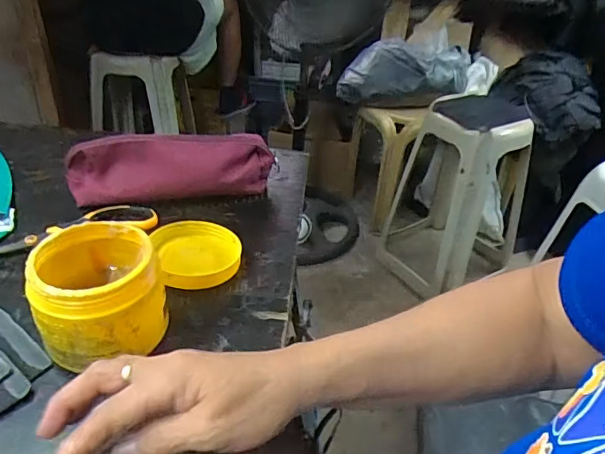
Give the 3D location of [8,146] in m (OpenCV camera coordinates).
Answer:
(-0.400, -0.109, 0.673)

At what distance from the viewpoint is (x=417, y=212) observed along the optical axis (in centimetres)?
190.2

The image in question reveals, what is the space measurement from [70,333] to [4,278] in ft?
0.577

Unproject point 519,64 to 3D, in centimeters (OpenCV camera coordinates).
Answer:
(67.6, -50.6, 154.5)

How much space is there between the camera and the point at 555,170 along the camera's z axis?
5.394 feet

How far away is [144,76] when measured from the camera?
1716mm

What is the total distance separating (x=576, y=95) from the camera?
57.02 inches

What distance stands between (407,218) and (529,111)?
607 millimetres

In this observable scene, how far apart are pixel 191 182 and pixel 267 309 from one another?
0.688 feet

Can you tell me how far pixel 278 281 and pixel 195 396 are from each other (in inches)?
8.28

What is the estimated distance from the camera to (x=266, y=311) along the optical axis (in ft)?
1.466

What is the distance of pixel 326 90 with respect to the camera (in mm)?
2025

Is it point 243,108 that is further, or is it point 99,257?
point 243,108

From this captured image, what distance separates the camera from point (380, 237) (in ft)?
5.836

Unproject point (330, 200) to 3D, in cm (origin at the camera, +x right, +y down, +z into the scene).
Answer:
(10.4, -9.9, 187.0)

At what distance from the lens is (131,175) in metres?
0.570

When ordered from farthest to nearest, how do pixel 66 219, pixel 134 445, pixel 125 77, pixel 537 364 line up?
pixel 125 77 > pixel 66 219 > pixel 537 364 > pixel 134 445

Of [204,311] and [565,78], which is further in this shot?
[565,78]

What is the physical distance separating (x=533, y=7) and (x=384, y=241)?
0.883 metres

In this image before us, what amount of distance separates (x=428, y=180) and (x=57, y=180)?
144.4 centimetres

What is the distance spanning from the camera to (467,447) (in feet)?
1.877

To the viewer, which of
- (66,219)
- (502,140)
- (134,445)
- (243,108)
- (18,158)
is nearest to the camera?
(134,445)
